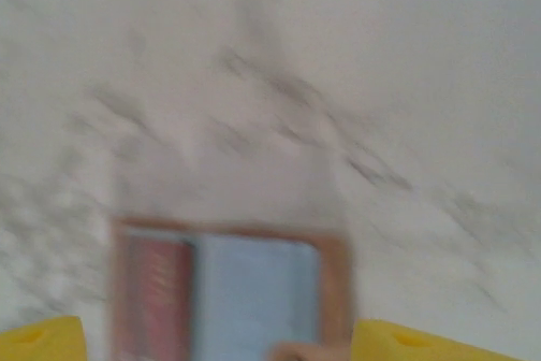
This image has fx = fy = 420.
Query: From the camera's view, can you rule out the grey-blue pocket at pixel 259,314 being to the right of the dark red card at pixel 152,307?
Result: no
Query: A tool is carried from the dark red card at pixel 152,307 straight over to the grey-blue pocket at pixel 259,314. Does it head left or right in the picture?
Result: right
